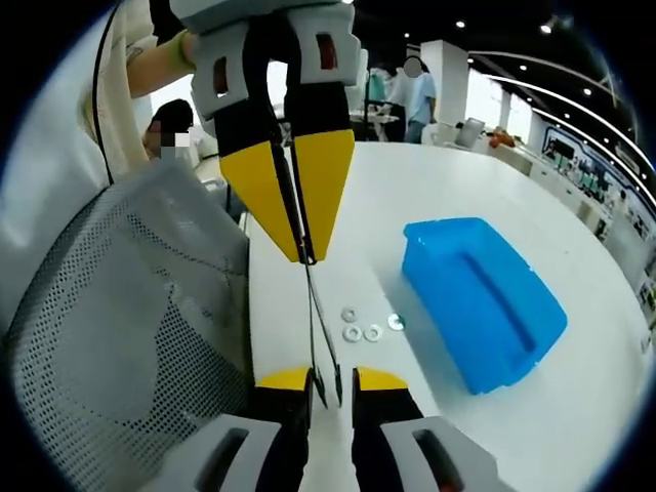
Of the spot at (416, 258) and the spot at (378, 179), the one in front from the camera's view is the spot at (416, 258).
The washers at (351, 332) has a depth from the camera of 17.4 cm.
The tweezers at (312, 322) lies at roughly 18.1 cm from the camera.
Depth-wise, of the spot at (387, 394) and the spot at (446, 310), the nearer is the spot at (387, 394).
